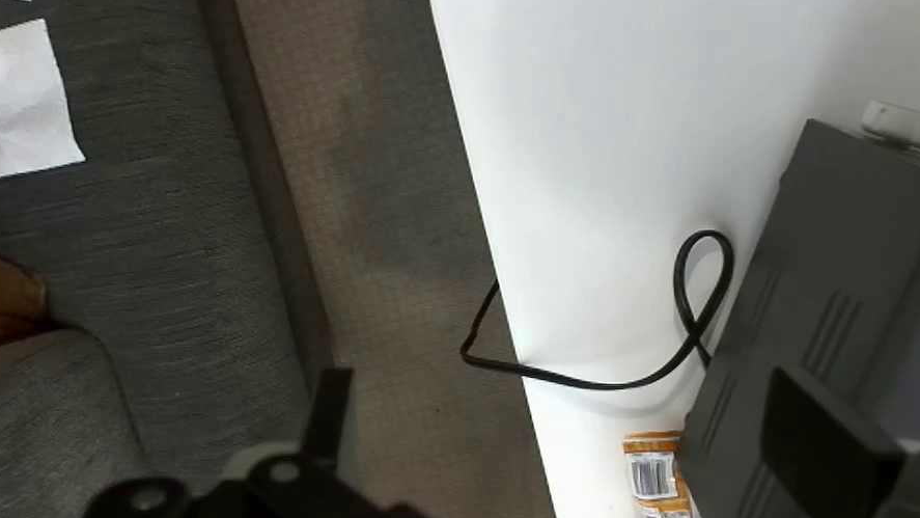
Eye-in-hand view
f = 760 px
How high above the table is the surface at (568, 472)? The surface at (568, 472) is 0.0cm above the table.
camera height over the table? The camera is 50.4cm above the table.
